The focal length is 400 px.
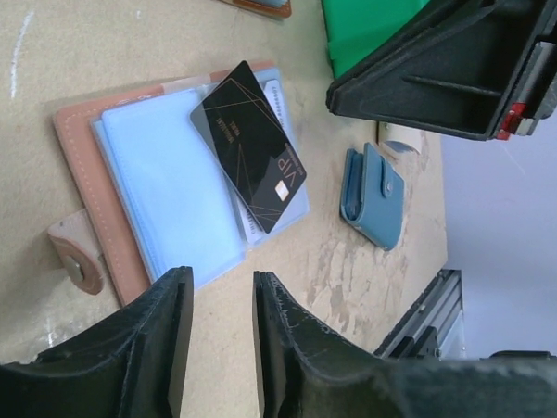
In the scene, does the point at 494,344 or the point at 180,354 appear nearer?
the point at 180,354

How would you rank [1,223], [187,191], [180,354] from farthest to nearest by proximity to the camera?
[187,191] > [1,223] > [180,354]

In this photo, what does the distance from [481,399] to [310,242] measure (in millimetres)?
288

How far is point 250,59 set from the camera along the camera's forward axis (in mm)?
261

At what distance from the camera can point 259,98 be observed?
8.78 inches

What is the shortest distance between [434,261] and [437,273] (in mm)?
46

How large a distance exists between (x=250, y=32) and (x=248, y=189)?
4.42 inches

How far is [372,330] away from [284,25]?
0.305m

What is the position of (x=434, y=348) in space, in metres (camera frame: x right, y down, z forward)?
(0.213, 0.193, 0.564)

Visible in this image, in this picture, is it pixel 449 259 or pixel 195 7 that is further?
pixel 449 259

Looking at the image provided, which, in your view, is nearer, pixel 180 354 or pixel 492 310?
pixel 180 354

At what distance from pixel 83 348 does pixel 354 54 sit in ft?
1.057

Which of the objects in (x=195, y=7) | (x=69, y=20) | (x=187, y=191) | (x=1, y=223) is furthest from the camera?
(x=195, y=7)

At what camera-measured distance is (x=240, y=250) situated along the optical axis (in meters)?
0.222

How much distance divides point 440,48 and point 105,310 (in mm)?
201

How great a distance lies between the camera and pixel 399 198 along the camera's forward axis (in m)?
0.430

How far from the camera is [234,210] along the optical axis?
0.219m

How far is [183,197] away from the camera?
191 mm

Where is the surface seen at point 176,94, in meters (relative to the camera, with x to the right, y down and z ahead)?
(-0.049, -0.055, 0.187)

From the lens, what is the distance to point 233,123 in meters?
0.211

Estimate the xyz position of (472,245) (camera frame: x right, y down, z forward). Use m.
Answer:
(0.331, 0.062, 0.713)

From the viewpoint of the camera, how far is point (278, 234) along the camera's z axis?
284 millimetres

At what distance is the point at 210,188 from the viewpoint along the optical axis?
205mm
